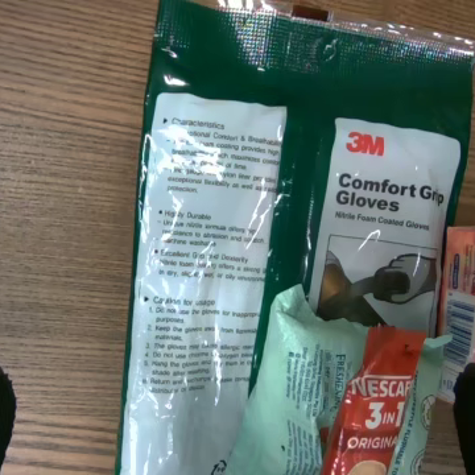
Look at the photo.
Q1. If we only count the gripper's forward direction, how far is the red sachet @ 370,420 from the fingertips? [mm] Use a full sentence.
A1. To be level with the red sachet @ 370,420, the gripper must still advance 23 millimetres.

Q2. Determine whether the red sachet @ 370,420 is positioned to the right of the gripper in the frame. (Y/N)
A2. Y

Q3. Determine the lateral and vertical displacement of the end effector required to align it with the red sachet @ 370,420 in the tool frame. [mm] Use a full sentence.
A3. The alignment correction needed for the red sachet @ 370,420 in gripper coordinates is 42 millimetres right and 35 millimetres down.

